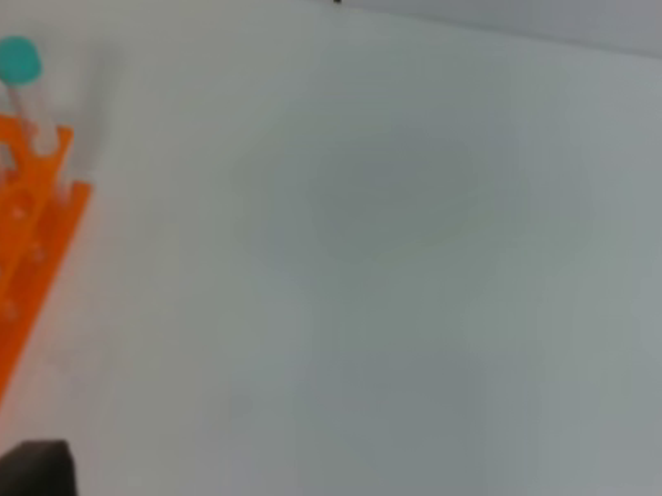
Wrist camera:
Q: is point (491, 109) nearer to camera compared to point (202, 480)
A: No.
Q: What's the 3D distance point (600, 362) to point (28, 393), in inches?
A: Somewhere around 11.4 in.
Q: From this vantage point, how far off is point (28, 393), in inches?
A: Approximately 19.6 in.
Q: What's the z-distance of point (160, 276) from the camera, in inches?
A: 21.2 in, roughly.
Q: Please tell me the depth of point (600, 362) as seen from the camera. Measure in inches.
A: Roughly 20.6 in.
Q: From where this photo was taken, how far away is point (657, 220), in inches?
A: The depth is 22.7 in.
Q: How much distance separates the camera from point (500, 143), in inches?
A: 23.7 in.
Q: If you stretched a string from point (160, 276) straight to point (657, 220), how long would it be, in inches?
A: They're about 11.3 in apart.
